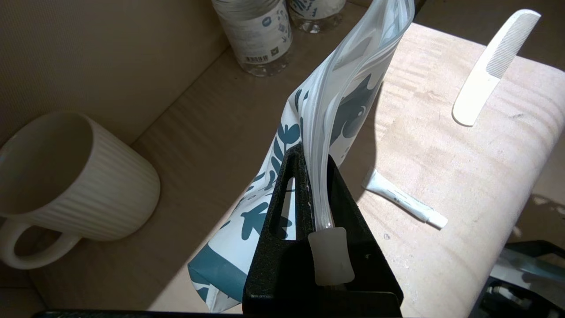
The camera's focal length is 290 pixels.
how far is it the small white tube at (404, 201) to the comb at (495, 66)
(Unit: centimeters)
approximately 17.7 cm

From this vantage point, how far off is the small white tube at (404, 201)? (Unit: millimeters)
approximately 236 mm

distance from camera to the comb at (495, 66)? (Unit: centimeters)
approximately 28.4 cm

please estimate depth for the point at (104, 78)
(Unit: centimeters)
approximately 26.2 cm

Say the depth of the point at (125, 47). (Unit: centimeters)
approximately 26.3 cm

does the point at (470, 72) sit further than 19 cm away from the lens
yep

